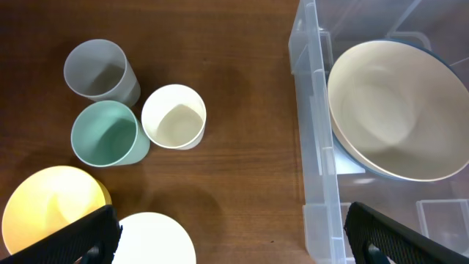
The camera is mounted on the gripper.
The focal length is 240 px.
Distance from the jaw tips to the green cup along the approach axis?

23.0 centimetres

In this wrist-cam shot, is the green cup on the left or the right side of the fingers?

Left

Fingertips to the yellow bowl at <61, 193>, what's the distance?

34.1 centimetres

Is the gripper currently to the right of the white bowl at <399, 94>, so that it must move left? Reply YES or NO.

NO

How far is the white bowl at <399, 94> beyond where the jaws currently end, along the gripper axis?

27.6 centimetres

